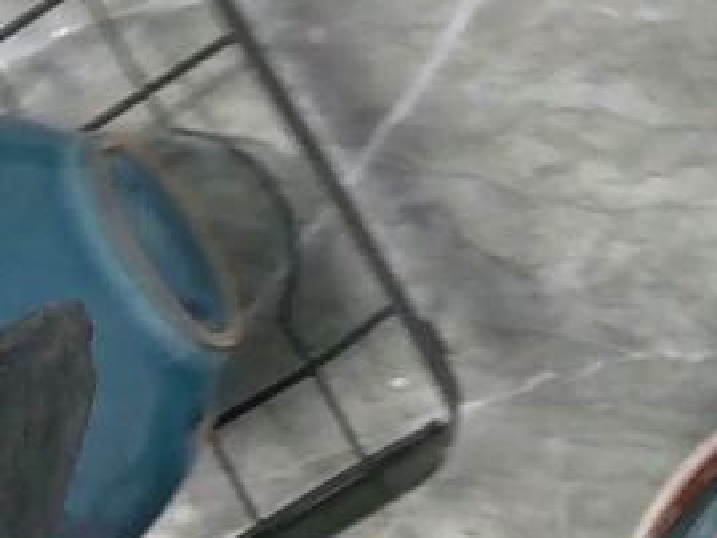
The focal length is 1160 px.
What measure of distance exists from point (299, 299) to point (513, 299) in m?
0.065

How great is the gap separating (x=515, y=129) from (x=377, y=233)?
2.06 inches

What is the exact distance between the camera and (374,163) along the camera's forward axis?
0.351 m

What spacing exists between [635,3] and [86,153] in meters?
0.167

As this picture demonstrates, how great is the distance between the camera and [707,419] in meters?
0.344

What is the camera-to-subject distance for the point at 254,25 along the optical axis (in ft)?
1.153

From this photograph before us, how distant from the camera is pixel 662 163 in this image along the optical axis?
339 millimetres

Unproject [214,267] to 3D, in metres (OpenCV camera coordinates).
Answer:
(-0.036, -0.001, 0.304)

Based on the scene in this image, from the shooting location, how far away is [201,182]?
35.8cm

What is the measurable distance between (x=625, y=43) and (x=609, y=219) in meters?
0.053

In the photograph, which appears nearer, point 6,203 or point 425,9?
point 6,203

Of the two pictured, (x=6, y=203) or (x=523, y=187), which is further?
(x=523, y=187)

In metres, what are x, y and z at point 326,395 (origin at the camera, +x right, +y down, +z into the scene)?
(-0.009, 0.038, 0.357)

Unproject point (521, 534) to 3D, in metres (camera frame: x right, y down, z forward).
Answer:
(0.050, 0.080, 0.355)

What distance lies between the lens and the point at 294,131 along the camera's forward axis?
35.3 centimetres

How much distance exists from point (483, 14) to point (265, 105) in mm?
72

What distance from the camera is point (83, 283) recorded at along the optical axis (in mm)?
252

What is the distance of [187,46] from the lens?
35.4 centimetres

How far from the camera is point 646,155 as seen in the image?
1.113ft
